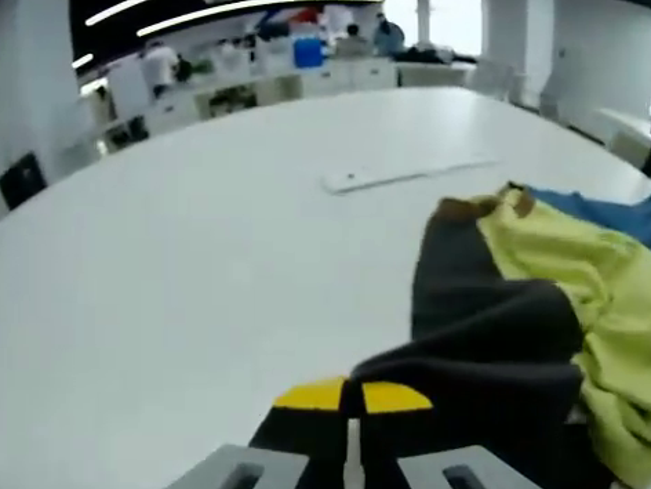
> What is the distance between the camera and the spot at <134, 253>?
0.28 metres, roughly.
> Depth to the spot at <442, 119>, please.
0.57 metres, roughly.
> Find the depth of the spot at <257, 334>.
Looks like 0.19 metres.
> Estimate the distance from the camera to the spot at <188, 328>.
About 0.20 metres.
> I want to know how far the spot at <359, 68> is from the camera.
Somewhere near 1.97 metres.
